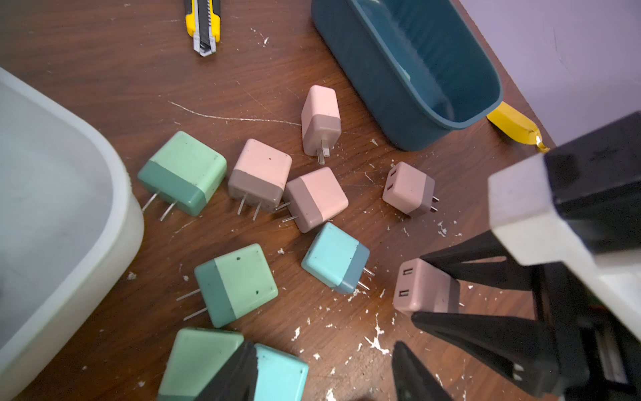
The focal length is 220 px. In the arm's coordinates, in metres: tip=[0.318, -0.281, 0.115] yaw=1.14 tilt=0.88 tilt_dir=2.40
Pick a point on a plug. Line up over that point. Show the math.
Plug: at (183, 173)
Where the gripper would land: (279, 328)
Gap right in the picture: about -0.080 m
Gap up in the picture: about 0.097 m
Picture right, in the arm's axes = (cos(yaw), sin(yaw)) = (cos(1.14), sin(1.14)) = (0.418, 0.909)
Picture up, in the arm's axes = (-sin(yaw), cos(yaw)) = (-0.909, 0.418)
Move = gap right * picture right + gap up * picture up = -0.080 * (0.418, 0.909) + 0.097 * (-0.909, 0.418) = (-0.122, -0.032) m
New position = tip + move = (0.318, -0.281) + (-0.122, -0.032) = (0.196, -0.313) m
Length of the move = sqrt((-0.122)^2 + (-0.032)^2) = 0.126 m
Lined up already (within 0.02 m)? 0.126 >= 0.02, so no
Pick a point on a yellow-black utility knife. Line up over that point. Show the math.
Yellow-black utility knife: at (201, 34)
Where the gripper would land: (279, 328)
Gap right in the picture: about -0.093 m
Gap up in the picture: about 0.239 m
Picture right, in the arm's axes = (cos(yaw), sin(yaw)) = (cos(1.14), sin(1.14)) = (0.418, 0.909)
Picture up, in the arm's axes = (-sin(yaw), cos(yaw)) = (-0.909, 0.418)
Move = gap right * picture right + gap up * picture up = -0.093 * (0.418, 0.909) + 0.239 * (-0.909, 0.418) = (-0.256, 0.015) m
New position = tip + move = (0.318, -0.281) + (-0.256, 0.015) = (0.062, -0.266) m
Length of the move = sqrt((-0.256)^2 + 0.015^2) = 0.256 m
Lined up already (within 0.02 m)? 0.256 >= 0.02, so no
